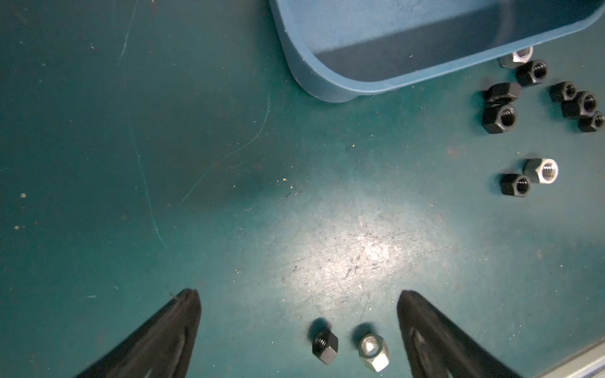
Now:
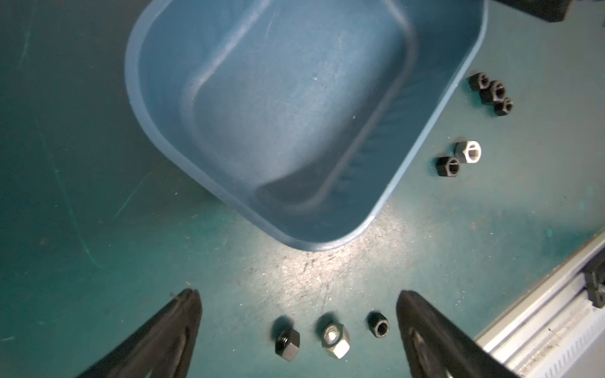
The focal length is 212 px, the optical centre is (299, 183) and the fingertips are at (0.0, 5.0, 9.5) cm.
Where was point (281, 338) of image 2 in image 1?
[318, 339]
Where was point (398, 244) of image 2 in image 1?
[449, 263]
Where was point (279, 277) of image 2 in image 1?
[321, 278]
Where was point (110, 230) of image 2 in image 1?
[176, 213]
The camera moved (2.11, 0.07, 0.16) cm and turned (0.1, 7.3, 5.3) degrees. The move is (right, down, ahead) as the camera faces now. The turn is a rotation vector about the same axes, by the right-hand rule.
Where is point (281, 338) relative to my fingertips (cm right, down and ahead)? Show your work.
Same point in image 1: (318, 339)
Lens distortion: small
Without the rotation = (318, 339) rotated by (-0.1, -7.3, -5.3) degrees = (305, 337)
Shift in x = 305 - 281 = 24 px
Pixels from centre = 305 - 299 = 6 px
Depth = (focal length * move right - pixels from centre * move ahead) / shift = (212 * 2.11 - 6 * 0.16) / 24 = (447.32 - 0.96) / 24 = 446.36 / 24 = 18.6 cm
Right of the camera: about -1.6 cm
Down from the camera: about 12.8 cm
From the fingertips = (right, down, depth) - fingertips = (-1.6, 12.8, 18.6) - (0.0, 5.0, 9.5) = (-1.6, 7.8, 9.1) cm
Is that point where the fingertips would close? no
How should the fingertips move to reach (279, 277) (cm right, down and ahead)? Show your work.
Same point in image 1: (321, 278)
Lens distortion: small
Without the rotation = (321, 278) rotated by (-0.1, -7.3, -5.3) degrees = (303, 277)
Shift in x = 303 - 279 = 24 px
Pixels from centre = 303 - 299 = 4 px
Depth = (focal length * move right - pixels from centre * move ahead) / shift = (212 * 2.11 - 4 * 0.16) / 24 = (447.32 - 0.64) / 24 = 446.68 / 24 = 18.6 cm
Right of the camera: about -1.8 cm
Down from the camera: about 7.7 cm
From the fingertips = (right, down, depth) - fingertips = (-1.8, 7.7, 18.6) - (0.0, 5.0, 9.5) = (-1.8, 2.7, 9.1) cm
Is that point where the fingertips would close? no
